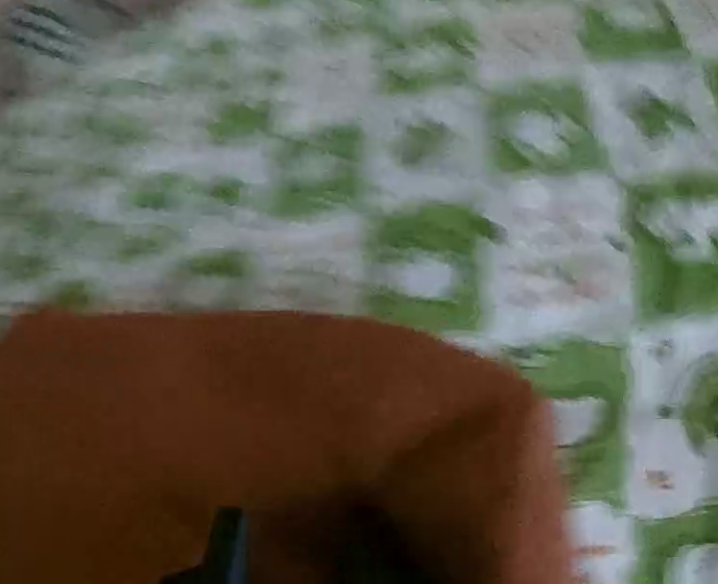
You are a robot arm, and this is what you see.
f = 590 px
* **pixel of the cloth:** <156, 443>
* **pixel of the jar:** jar not visible
